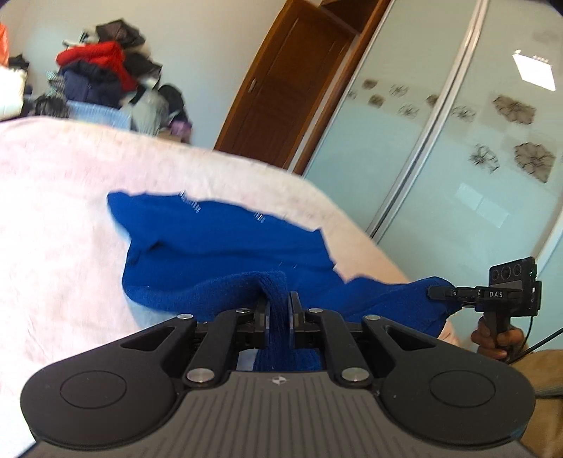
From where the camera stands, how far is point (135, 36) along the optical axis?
4.512 feet

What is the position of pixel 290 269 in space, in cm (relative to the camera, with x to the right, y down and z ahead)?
(2.3, 6.7, 49.4)

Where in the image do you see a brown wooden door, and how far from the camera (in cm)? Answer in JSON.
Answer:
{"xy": [281, 81], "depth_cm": 246.0}

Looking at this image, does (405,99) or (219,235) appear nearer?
(219,235)

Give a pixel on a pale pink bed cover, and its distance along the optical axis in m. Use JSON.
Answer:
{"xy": [52, 211], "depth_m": 0.302}

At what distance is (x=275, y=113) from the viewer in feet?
8.703

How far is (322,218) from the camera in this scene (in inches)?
32.64

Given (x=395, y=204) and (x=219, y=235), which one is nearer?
(x=219, y=235)

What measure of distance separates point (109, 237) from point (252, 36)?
105.19 inches

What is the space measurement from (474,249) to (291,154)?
98.08 inches

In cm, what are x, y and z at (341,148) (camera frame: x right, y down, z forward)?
(39.5, -53.2, 155.8)

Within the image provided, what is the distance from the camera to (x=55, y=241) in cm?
26.6

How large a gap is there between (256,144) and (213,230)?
2488mm

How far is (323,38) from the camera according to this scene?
2.293 metres

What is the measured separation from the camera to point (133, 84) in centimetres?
157.7

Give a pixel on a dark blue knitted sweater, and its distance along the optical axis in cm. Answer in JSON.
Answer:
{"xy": [225, 246], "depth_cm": 46.1}

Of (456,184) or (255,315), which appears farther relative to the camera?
(456,184)

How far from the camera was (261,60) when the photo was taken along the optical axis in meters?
2.244

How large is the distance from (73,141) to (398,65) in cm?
159.9

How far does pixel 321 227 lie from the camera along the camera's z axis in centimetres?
75.6
